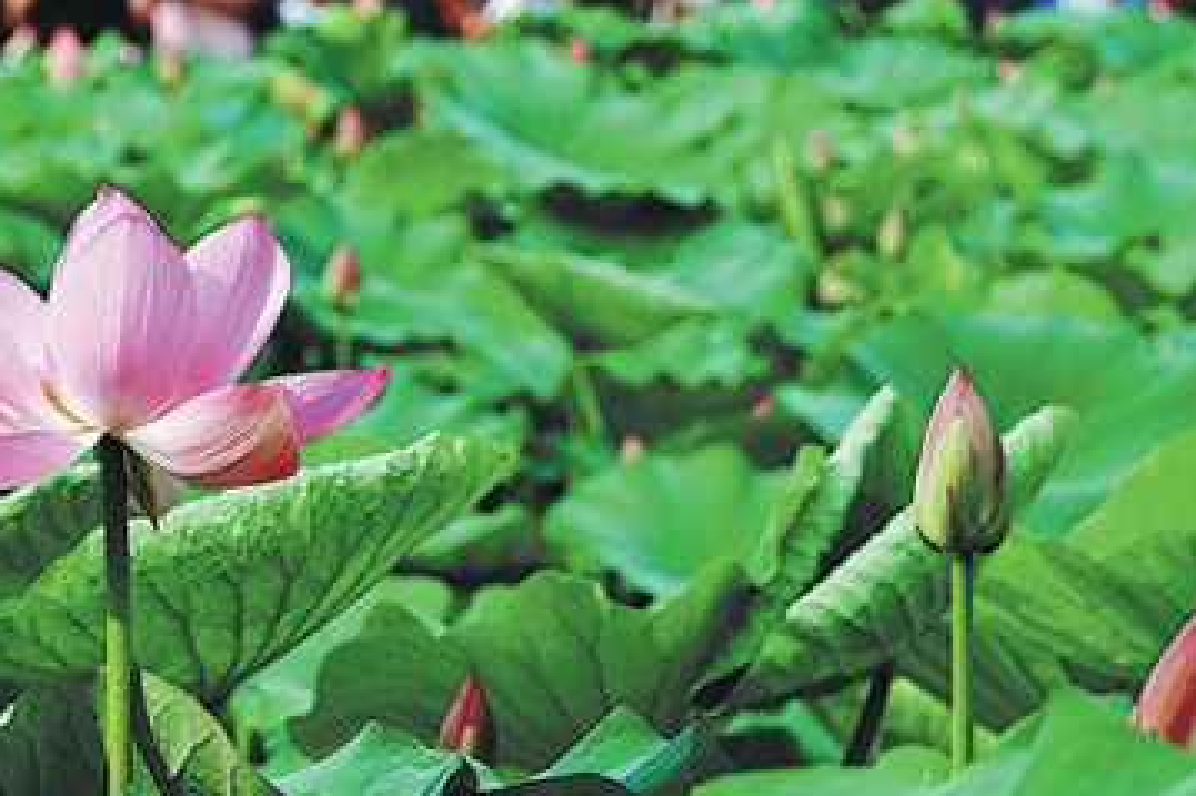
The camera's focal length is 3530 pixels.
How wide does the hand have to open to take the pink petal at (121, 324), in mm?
68
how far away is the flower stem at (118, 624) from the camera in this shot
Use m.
1.68
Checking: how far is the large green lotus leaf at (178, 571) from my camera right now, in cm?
191
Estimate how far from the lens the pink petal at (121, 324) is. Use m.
1.68
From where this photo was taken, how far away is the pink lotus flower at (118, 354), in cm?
167
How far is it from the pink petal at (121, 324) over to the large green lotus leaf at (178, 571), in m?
0.27
